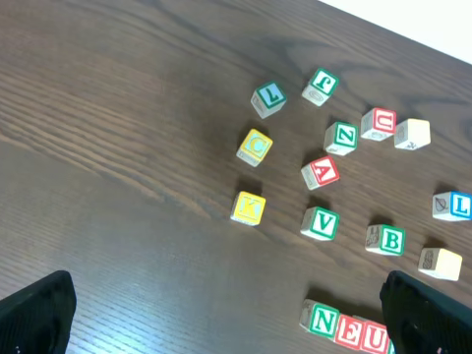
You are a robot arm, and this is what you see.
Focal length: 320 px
Question: If a strip of tape covers one side edge of the picture far enough to hide the red-lettered cube @ [320, 173] but not the yellow cube @ [248, 207], which edge is it on: right or left?
Answer: Right.

Question: A curtain drawn across the picture starting from the right side would cover which first, the red-lettered cube @ [320, 173] or the small wooden cube @ [441, 262]?
Answer: The small wooden cube.

Question: With y growing downward, would a filter keeping objects whose y is smaller than the y of the small wooden cube @ [441, 262] keep the yellow cube @ [248, 207]?
Answer: Yes.

Question: Which way should I push the small wooden cube @ [441, 262] to get it farther from the yellow cube @ [248, 207]: left or right, from the camera's view?
Answer: Right.

